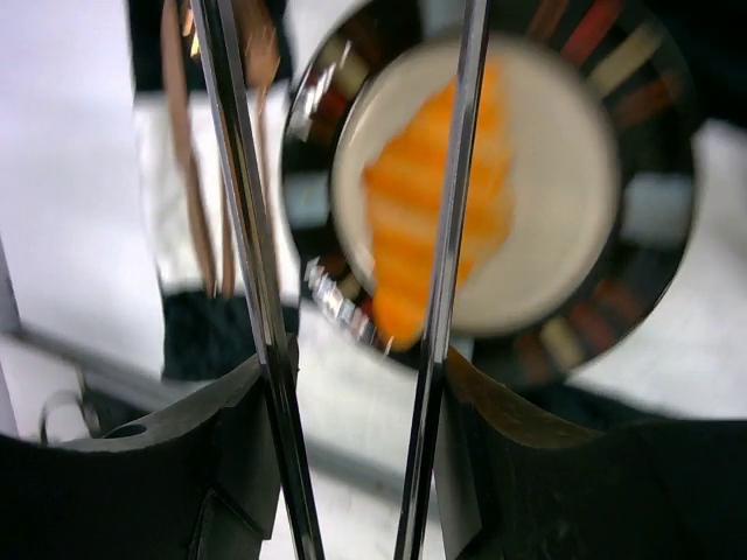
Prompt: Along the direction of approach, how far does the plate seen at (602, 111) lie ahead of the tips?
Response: 111 mm

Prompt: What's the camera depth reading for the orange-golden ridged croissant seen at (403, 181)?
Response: 220 mm

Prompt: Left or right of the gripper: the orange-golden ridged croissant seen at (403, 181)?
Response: right

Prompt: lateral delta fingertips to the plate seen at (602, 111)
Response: 109 mm right

